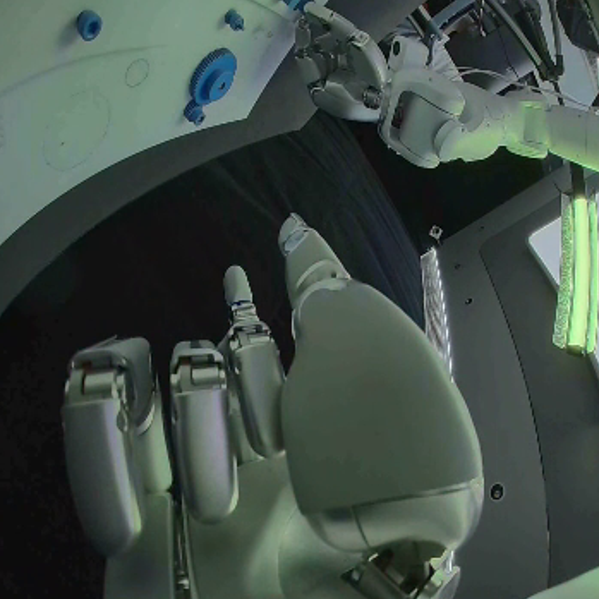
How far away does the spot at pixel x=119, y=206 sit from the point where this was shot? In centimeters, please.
That's 26.2 cm.
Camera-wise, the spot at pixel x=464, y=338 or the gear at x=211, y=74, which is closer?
The gear at x=211, y=74 is nearer the lens.
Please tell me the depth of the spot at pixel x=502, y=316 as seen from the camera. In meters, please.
1.404 m.
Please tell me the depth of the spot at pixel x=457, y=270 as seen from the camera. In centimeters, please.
About 208.8 cm.
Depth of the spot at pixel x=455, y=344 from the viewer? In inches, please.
Somewhere near 63.7 in.
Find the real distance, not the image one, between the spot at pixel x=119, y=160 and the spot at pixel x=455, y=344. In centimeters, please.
Close to 208.3 cm.
